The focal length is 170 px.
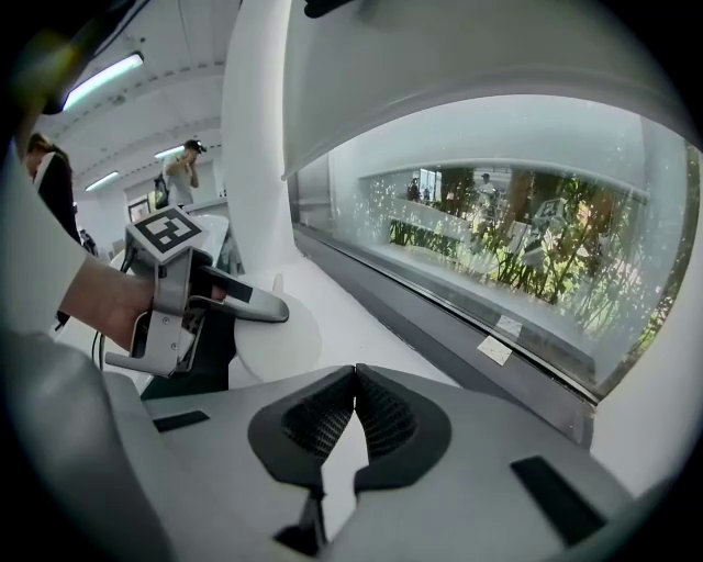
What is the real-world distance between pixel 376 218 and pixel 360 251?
0.426 feet

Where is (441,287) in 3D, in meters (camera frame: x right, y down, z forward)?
(0.190, 0.009, 0.339)

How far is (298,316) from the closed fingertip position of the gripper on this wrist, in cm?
11.7

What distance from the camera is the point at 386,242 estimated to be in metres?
0.544

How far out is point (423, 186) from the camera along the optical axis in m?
0.371

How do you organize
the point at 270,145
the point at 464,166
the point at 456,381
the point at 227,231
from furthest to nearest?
the point at 227,231, the point at 270,145, the point at 464,166, the point at 456,381

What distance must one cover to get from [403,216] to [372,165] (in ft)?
0.725

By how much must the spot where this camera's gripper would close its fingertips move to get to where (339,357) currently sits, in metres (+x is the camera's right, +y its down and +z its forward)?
(-0.015, 0.065, 0.145)

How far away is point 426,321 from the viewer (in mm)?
248

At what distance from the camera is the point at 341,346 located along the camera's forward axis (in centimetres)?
27.2

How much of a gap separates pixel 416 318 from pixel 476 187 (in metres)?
0.292

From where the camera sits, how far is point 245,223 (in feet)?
1.730

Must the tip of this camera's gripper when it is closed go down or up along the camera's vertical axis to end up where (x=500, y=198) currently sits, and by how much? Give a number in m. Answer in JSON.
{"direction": "up", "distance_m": 0.213}

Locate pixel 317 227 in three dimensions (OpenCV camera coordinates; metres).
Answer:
(-0.214, -0.331, 0.958)

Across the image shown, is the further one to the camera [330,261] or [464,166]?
[330,261]

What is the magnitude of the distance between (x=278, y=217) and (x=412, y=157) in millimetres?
491

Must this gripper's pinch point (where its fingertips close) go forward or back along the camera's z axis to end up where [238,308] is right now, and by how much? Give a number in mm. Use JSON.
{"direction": "forward", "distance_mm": 33}

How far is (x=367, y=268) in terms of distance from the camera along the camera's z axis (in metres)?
0.427

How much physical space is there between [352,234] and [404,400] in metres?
0.676

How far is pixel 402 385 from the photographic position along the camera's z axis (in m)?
0.073

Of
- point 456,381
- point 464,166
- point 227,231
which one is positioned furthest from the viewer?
point 227,231

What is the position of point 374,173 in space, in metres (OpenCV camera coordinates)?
(0.068, -0.367, 0.500)

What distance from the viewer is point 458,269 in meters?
0.351

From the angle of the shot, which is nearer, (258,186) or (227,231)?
(258,186)

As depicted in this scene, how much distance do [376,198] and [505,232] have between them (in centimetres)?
40.3

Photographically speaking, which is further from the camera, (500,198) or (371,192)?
(371,192)

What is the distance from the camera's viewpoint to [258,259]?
0.600 metres
